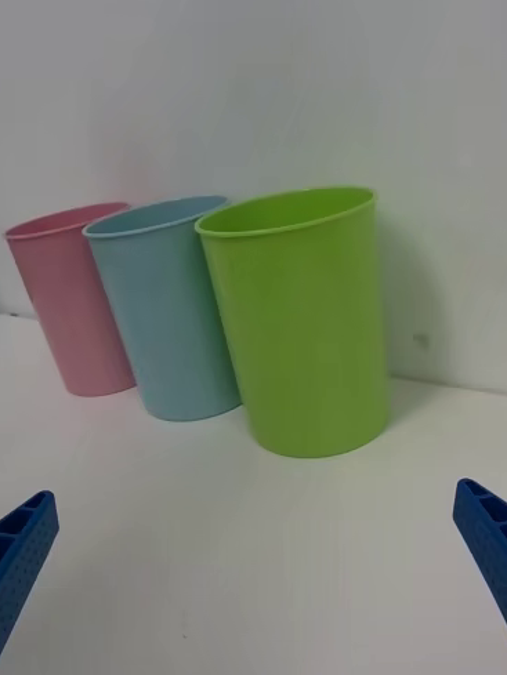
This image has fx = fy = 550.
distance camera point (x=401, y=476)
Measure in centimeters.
46.4 cm or so.
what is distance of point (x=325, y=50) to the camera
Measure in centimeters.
Maybe 51.0 cm.
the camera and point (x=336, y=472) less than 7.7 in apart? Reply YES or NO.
NO
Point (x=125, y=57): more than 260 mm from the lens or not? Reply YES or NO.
YES
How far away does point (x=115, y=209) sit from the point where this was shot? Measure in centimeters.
Point (x=115, y=209) sits about 75.5 cm away.
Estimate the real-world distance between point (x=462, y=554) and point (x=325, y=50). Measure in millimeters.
They're about 450 mm apart.
